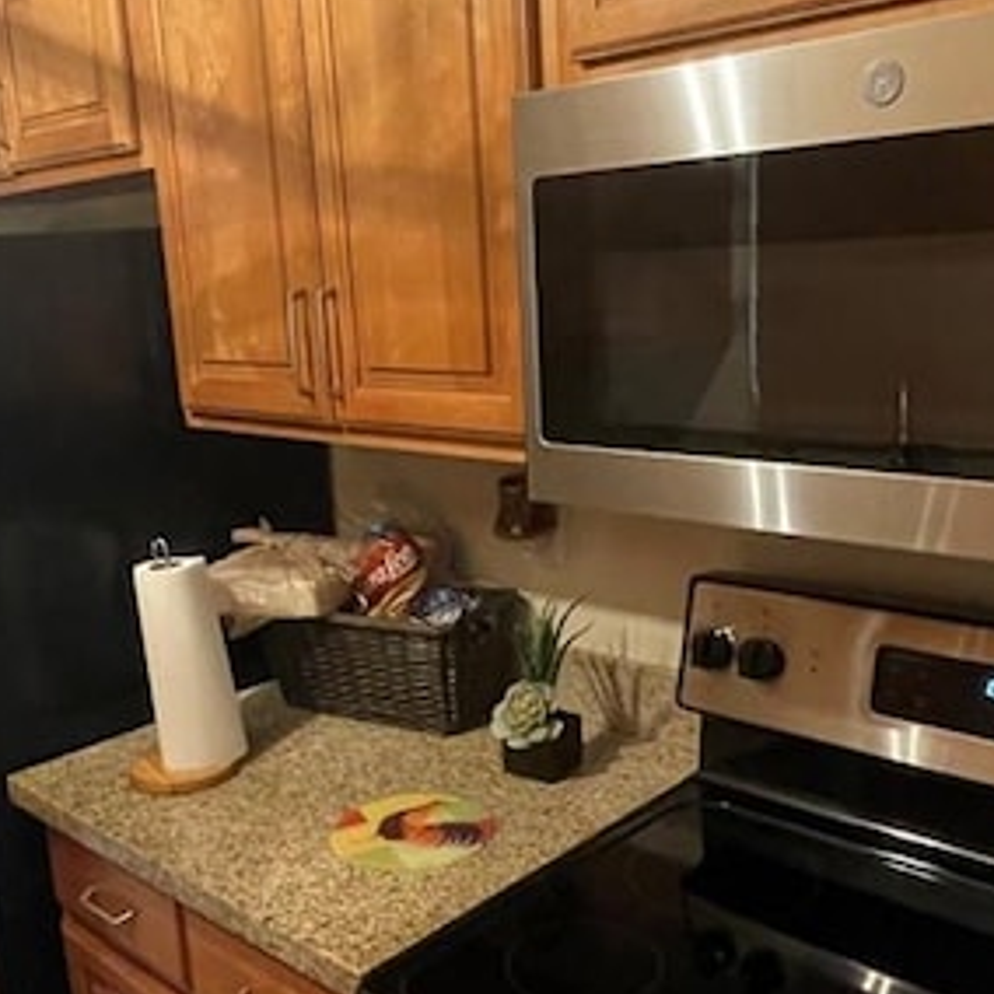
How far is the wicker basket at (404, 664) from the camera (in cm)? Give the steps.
Edge pixels: (257, 653), (520, 605)
Real size ≈ 38.6 cm
Size in pixels = √((520 − 257)² + (653 − 605)²) = 267 px
Focal length ≈ 1270 px
Depth = focal length × real size ÷ size in pixels = 1270 × 38.6 ÷ 267 = 183.6 cm
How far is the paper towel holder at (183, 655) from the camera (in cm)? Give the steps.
Edge pixels: (164, 549), (193, 789)
Real size ≈ 32.8 cm
Size in pixels = √((193 − 164)² + (789 − 549)²) = 242 px
Depth = focal length × real size ÷ size in pixels = 1270 × 32.8 ÷ 242 = 172.1 cm
